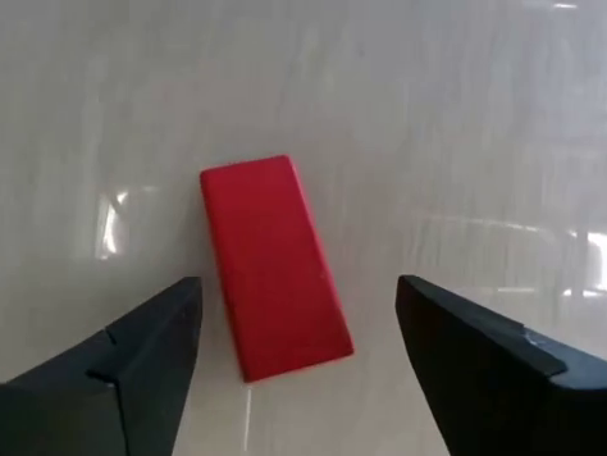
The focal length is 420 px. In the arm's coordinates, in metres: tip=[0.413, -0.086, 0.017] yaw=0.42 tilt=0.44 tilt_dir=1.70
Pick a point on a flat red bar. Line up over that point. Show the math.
Flat red bar: pixel (273, 268)
Going straight down, the gripper lands at: (307, 295)
Offset right in the image ~ -0.009 m
Offset up in the image ~ 0.007 m
Image right, in the arm's axes = (cos(yaw), sin(yaw)) = (cos(0.42), sin(0.42)) = (0.913, 0.408)
Image up, in the arm's axes = (-sin(yaw), cos(yaw)) = (-0.408, 0.913)
Move = offset right * image right + offset up * image up = -0.009 * (0.913, 0.408) + 0.007 * (-0.408, 0.913) = (-0.011, 0.003) m
Target = tip + move = (0.413, -0.086) + (-0.011, 0.003) = (0.402, -0.083) m
Length of the move = sqrt((-0.011)**2 + 0.003**2) = 0.011 m
Lined up already (within 0.02 m)? 0.011 < 0.02, so yes
